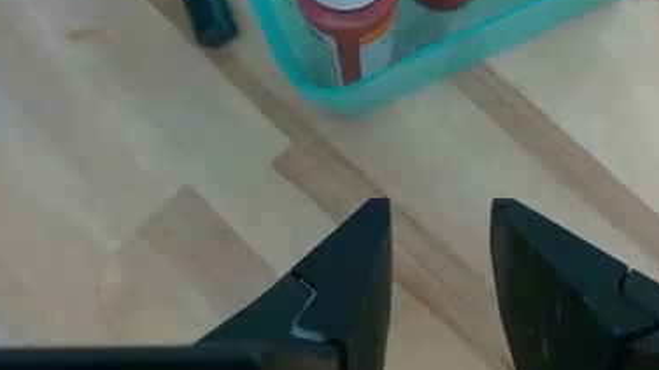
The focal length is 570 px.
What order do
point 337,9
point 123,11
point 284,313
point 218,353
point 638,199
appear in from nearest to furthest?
point 218,353 → point 284,313 → point 337,9 → point 638,199 → point 123,11

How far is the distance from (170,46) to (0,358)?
0.242 metres

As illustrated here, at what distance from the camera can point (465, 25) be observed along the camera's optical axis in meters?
0.254

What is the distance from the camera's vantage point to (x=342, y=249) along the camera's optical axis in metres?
0.085

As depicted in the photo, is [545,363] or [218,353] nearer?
[218,353]

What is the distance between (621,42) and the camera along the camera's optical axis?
24.6cm

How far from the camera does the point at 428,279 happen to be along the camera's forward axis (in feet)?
0.788

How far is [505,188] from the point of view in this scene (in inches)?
9.55

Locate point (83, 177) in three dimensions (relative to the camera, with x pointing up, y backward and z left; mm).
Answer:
(4, -259, 104)

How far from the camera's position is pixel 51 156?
10.30 inches

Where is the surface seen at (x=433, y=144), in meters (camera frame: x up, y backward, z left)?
(0.018, -0.248, -0.046)

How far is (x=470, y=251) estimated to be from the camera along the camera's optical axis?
24.0cm

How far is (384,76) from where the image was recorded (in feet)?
0.637

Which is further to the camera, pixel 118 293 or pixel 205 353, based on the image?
pixel 118 293

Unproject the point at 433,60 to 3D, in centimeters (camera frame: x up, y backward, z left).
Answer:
(4.6, -20.5, -3.9)

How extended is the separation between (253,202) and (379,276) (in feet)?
0.579

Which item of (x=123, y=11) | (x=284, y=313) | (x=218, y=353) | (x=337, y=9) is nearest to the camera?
(x=218, y=353)

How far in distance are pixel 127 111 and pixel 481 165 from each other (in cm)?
15.8

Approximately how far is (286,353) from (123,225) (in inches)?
9.06

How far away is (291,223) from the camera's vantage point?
0.248 m

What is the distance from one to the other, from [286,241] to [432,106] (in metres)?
0.086

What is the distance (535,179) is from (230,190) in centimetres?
13.2
